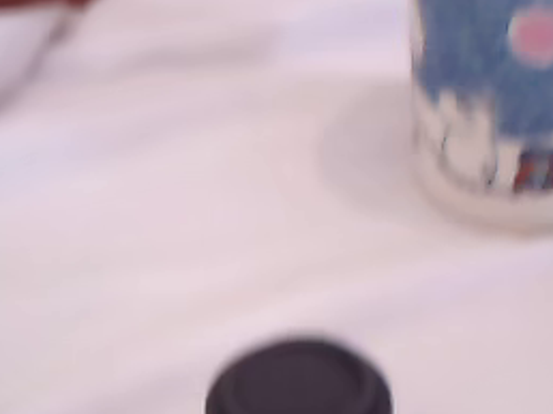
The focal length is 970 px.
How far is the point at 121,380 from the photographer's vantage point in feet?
0.749

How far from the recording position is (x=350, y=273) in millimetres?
257

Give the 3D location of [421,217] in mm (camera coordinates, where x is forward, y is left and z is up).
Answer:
(276, -41, -3)

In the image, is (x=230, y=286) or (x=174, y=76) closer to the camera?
(x=230, y=286)

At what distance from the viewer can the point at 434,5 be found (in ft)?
0.816

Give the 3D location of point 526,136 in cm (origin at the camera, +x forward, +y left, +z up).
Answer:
(25.1, -6.4, 1.8)

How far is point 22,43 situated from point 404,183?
14.1 centimetres

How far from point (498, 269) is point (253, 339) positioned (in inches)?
2.73

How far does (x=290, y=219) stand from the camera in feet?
0.908

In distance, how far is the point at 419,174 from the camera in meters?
0.285

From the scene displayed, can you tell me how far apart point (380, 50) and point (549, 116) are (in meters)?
0.116

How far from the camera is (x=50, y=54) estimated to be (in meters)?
0.349

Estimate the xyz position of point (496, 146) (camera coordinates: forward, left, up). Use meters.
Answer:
(0.256, -0.058, 0.016)

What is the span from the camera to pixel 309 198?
0.285 m

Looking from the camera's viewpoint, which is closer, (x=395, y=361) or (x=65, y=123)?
(x=395, y=361)

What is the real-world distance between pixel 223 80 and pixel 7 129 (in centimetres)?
7.3

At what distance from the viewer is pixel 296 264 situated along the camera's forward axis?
0.856ft

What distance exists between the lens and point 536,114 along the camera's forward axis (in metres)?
0.246

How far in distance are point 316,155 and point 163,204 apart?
51 mm
